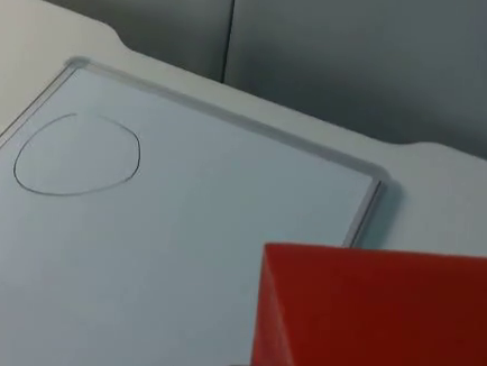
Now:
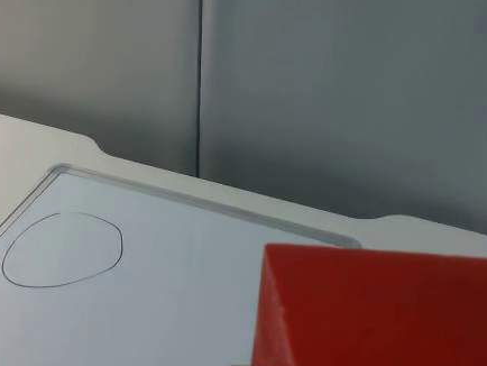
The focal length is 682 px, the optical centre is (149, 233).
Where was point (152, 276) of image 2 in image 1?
[168, 193]
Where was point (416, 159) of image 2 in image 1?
[462, 87]
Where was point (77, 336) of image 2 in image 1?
[89, 252]
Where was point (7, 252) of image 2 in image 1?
[19, 153]
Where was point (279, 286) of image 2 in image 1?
on the gripper
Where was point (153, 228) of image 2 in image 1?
[173, 139]
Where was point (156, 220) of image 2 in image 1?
[177, 131]
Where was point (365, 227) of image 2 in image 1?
[396, 155]
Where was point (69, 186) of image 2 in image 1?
[87, 84]
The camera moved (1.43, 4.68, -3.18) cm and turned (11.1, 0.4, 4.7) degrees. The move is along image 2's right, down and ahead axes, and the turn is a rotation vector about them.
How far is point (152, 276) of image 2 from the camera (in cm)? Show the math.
In image 1: (168, 193)
Lens distortion: small
Without the rotation = (168, 193) rotated by (-11.1, -0.4, -4.7) degrees = (165, 324)
Disparity in y = 324 - 276 = 48 px
Pixels from centre = 324 - 233 = 91 px
Depth = (focal length * move down - pixels from centre * move ahead) / disparity = (682 * 4.68 - 91 * (-3.18)) / 48 = (3191.76 - (-289.38)) / 48 = 3481.14 / 48 = 72.5 cm
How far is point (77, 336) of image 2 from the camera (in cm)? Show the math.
In image 1: (89, 252)
Lens distortion: small
Without the rotation = (89, 252) rotated by (-11.1, -0.4, -4.7) degrees = (90, 392)
Disparity in y = 392 - 336 = 56 px
Pixels from centre = 392 - 233 = 159 px
Depth = (focal length * move down - pixels from centre * move ahead) / disparity = (682 * 4.68 - 159 * (-3.18)) / 56 = (3191.76 - (-505.62)) / 56 = 3697.38 / 56 = 66.0 cm
